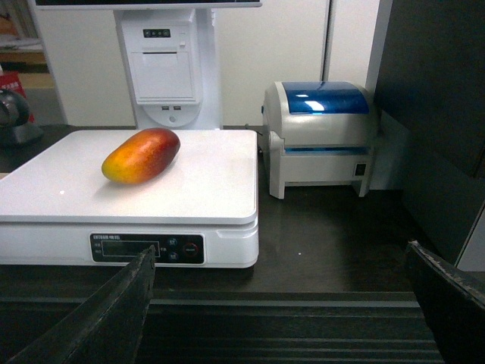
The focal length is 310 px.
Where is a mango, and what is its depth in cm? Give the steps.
Position in the image: (142, 155)
Edges: (127, 140), (157, 175)
Size in the image = √((157 - 127)² + (175 - 140)²) = 46 px
Actual size ≈ 5.8 cm
Depth = focal length × actual size / size in the image = 310 × 5.8 / 46 = 39.1 cm
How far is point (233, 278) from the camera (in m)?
0.379
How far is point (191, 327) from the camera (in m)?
0.391
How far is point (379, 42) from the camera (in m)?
0.468
